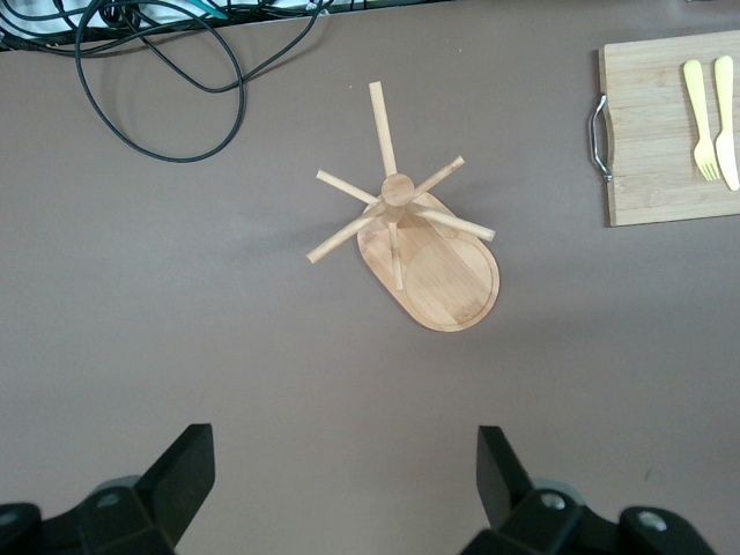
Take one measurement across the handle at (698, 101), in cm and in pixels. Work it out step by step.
True size ≈ 9.9 cm
Opposite edges: (690, 61), (705, 136)
Size in pixels = √((705 - 690)² + (136 - 61)²) = 76 px
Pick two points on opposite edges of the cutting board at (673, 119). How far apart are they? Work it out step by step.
True size ≈ 23.7 cm
Opposite edges: (669, 39), (680, 219)
Size in pixels = √((680 - 669)² + (219 - 39)²) = 180 px
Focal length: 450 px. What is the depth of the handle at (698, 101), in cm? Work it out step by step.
Depth = focal length · true size / size in pixels = 450 · 9.9 / 76 = 58.6 cm
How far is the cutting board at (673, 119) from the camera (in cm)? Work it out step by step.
Depth = focal length · true size / size in pixels = 450 · 23.7 / 180 = 59.2 cm
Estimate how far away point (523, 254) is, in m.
0.619
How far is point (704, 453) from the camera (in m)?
0.635
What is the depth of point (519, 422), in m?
0.633
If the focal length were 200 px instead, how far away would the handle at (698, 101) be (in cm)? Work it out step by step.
Depth = focal length · true size / size in pixels = 200 · 9.9 / 76 = 26.1 cm
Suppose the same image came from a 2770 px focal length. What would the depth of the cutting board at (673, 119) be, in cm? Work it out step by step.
Depth = focal length · true size / size in pixels = 2770 · 23.7 / 180 = 364.7 cm
